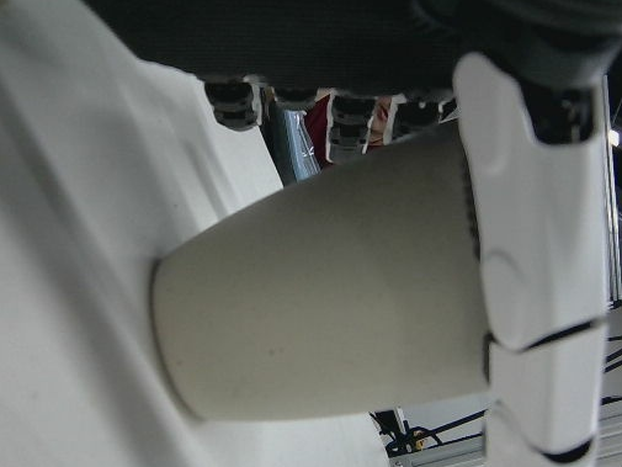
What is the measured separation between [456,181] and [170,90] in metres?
0.17

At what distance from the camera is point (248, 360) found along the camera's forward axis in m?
0.14

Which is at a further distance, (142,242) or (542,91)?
(142,242)

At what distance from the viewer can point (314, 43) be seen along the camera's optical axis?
0.281 feet

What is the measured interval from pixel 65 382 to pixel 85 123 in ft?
0.24

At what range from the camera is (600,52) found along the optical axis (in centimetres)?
6.8

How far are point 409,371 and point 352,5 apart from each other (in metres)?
0.07

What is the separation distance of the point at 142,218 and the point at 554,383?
0.13m

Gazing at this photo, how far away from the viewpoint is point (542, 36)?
0.07m

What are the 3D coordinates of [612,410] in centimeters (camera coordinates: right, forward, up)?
(32.9, 62.9, -19.4)

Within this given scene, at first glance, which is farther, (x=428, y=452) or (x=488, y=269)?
(x=428, y=452)

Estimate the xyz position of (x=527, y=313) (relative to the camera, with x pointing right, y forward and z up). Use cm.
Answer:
(3.3, 8.7, -1.2)

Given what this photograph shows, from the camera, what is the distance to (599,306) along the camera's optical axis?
8.4 cm

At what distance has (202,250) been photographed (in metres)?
0.15

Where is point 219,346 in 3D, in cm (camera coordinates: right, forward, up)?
(-2.3, 14.3, -2.9)

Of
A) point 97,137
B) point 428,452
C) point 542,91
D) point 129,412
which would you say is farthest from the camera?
point 428,452

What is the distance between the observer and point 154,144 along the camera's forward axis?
0.665ft

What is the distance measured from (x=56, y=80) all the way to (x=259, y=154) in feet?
0.91

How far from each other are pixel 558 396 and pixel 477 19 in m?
0.06

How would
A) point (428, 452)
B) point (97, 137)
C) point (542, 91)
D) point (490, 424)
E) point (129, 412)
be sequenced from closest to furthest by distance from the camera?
point (542, 91) < point (490, 424) < point (129, 412) < point (97, 137) < point (428, 452)

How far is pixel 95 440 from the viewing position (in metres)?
0.12

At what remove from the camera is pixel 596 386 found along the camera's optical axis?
9.1cm
